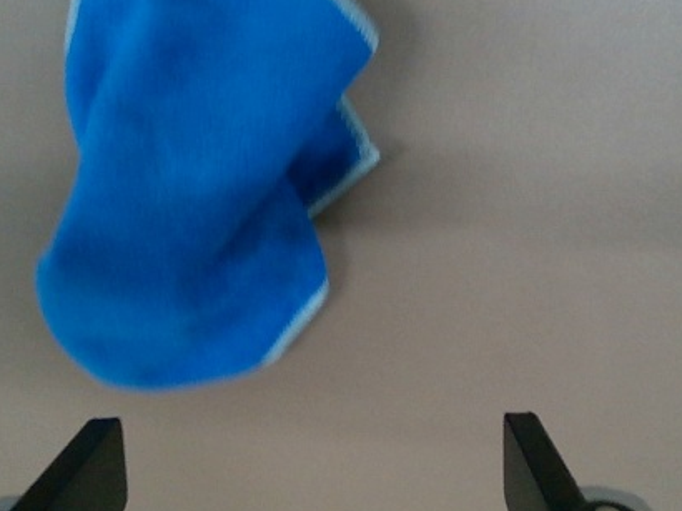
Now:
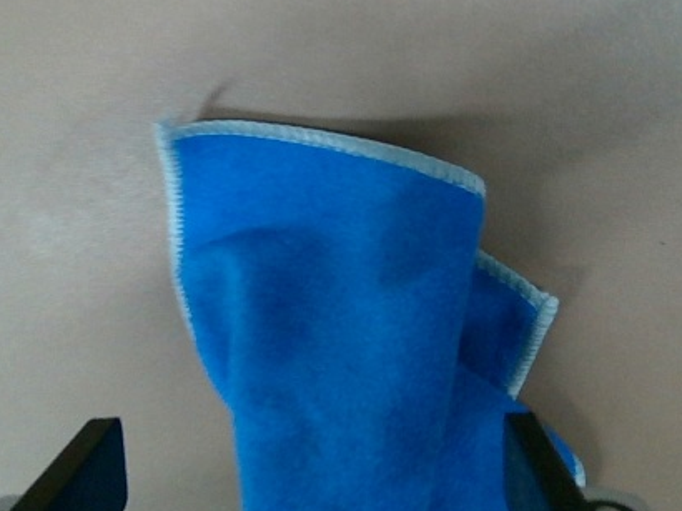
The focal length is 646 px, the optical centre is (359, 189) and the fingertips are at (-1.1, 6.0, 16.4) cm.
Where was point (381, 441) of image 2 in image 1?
[213, 187]
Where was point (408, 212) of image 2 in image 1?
[314, 34]
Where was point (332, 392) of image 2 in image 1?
[187, 135]
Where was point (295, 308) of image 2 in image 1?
[183, 60]
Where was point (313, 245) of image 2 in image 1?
[222, 20]
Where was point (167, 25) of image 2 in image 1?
out of view
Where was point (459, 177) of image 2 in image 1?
[365, 30]
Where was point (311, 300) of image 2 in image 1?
[200, 60]
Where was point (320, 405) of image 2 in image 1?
[173, 139]
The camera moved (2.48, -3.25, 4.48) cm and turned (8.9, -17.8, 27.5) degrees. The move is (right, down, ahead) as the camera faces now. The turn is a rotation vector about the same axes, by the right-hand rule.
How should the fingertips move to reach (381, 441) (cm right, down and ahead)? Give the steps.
Match in image 1: (213, 187)
Lens distortion: small
Corrected for the turn = (213, 187) rotated by (-8.9, 17.8, -27.5) degrees = (448, 305)
Shift in y = 305 - 441 = -136 px
Pixels from centre = 305 - 189 = 116 px
Depth = (focal length * move down - pixels from centre * move ahead) / shift = (646 * (-3.25) - 116 * 4.48) / (-136) = (-2099.5 - 519.68) / (-136) = -2619.18 / (-136) = 19.3 cm
Right of the camera = (x - centre x) * depth / focal length = (381 - 359) * 19.3 / 646 = 0.7 cm
Down from the camera = (y - centre y) * depth / focal length = (441 - 189) * 19.3 / 646 = 7.5 cm
Offset = (right, down, depth) - fingertips = (0.7, 7.5, 19.3) - (-1.1, 6.0, 16.4) = (1.8, 1.5, 2.9) cm
Between the fingers? no
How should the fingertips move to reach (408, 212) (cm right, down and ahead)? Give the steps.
Match in image 1: (314, 34)
Lens distortion: small
Corrected for the turn = (314, 34) rotated by (-8.9, 17.8, -27.5) degrees = (466, 123)
Shift in y = 123 - 212 = -89 px
Pixels from centre = 123 - 189 = -66 px
Depth = (focal length * move down - pixels from centre * move ahead) / shift = (646 * (-3.25) - (-66) * 4.48) / (-89) = (-2099.5 - (-295.68)) / (-89) = -1803.82 / (-89) = 20.3 cm
Right of the camera = (x - centre x) * depth / focal length = (408 - 359) * 20.3 / 646 = 1.5 cm
Down from the camera = (y - centre y) * depth / focal length = (212 - 189) * 20.3 / 646 = 0.7 cm
Offset = (right, down, depth) - fingertips = (1.5, 0.7, 20.3) - (-1.1, 6.0, 16.4) = (2.6, -5.3, 3.9) cm
Between the fingers? no
